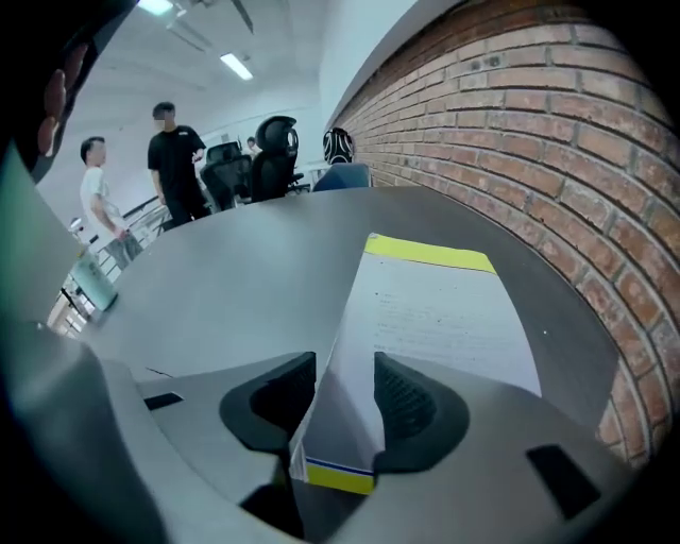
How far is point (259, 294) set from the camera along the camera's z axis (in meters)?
0.187

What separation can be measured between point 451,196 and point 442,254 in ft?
1.365

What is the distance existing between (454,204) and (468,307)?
0.447 m

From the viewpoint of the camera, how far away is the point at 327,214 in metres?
0.383

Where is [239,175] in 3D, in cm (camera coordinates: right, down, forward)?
(-103.5, -95.1, 130.1)

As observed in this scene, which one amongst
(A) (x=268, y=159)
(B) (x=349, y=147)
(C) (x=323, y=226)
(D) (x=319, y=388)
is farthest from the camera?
(B) (x=349, y=147)

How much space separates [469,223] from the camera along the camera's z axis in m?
0.328

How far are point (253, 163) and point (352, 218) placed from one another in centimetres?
57.5

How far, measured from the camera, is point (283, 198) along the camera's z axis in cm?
55.4

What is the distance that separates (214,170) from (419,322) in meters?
1.860

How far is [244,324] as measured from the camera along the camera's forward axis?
0.154 meters

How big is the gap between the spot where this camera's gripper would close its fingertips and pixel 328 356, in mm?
27

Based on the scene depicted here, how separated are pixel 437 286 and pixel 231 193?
1875 millimetres

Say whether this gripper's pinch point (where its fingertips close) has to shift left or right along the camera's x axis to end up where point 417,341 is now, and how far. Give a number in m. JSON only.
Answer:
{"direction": "right", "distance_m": 0.071}

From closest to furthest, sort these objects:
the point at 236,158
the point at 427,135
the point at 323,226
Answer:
1. the point at 323,226
2. the point at 427,135
3. the point at 236,158

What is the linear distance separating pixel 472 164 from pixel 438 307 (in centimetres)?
50.1

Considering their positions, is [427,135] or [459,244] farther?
[427,135]

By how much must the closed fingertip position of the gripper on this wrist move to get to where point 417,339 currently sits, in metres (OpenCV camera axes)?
(0.071, 0.007, 0.022)

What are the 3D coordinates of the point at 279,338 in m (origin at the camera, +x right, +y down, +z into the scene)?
(-0.061, 0.064, 0.142)

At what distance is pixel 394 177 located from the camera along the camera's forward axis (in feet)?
2.804

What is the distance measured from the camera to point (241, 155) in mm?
1220

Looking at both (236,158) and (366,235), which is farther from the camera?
(236,158)

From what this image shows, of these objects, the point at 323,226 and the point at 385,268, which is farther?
the point at 323,226

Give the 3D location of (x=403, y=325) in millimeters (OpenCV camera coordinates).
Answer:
(55, 50, 141)

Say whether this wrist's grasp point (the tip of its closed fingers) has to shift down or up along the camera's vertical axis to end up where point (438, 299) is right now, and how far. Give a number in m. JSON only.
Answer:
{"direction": "up", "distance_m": 0.023}

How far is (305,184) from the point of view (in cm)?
386.1

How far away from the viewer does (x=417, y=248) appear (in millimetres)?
242
